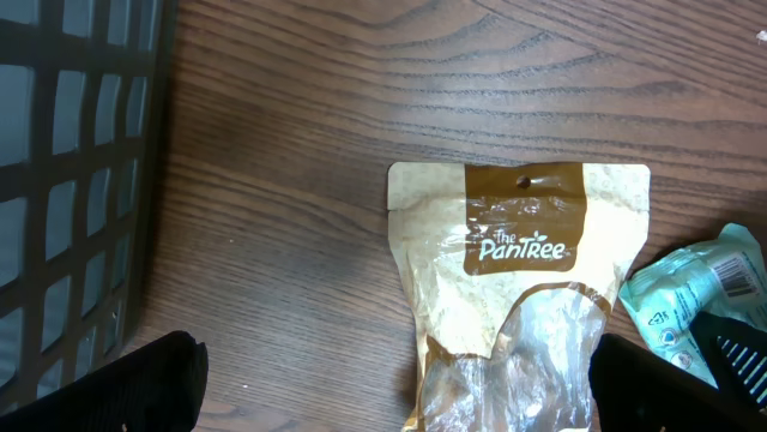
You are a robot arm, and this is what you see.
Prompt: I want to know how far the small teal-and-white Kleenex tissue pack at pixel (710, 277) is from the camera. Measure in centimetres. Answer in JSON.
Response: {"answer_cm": 22}

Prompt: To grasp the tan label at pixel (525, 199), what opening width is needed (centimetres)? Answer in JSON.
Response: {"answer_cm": 7}

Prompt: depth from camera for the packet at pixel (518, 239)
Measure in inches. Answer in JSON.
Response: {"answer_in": 9}

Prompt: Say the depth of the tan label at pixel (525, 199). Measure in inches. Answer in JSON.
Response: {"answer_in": 8}

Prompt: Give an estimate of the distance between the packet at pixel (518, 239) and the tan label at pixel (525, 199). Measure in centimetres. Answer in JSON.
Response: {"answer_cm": 2}

